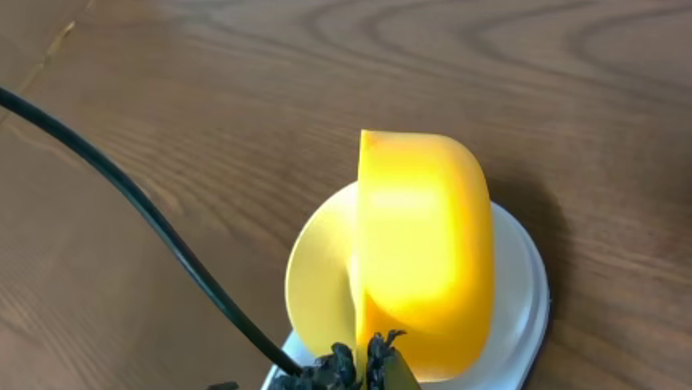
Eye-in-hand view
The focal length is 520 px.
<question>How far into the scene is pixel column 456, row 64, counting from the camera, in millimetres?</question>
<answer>447 millimetres</answer>
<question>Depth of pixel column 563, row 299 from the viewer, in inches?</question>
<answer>12.5 inches</answer>
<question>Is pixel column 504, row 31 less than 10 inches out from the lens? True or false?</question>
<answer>False</answer>
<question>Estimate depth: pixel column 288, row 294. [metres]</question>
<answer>0.309 metres</answer>
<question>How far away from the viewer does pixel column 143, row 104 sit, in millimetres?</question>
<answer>648 millimetres</answer>
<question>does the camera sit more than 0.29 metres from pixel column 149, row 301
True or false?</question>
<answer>True</answer>
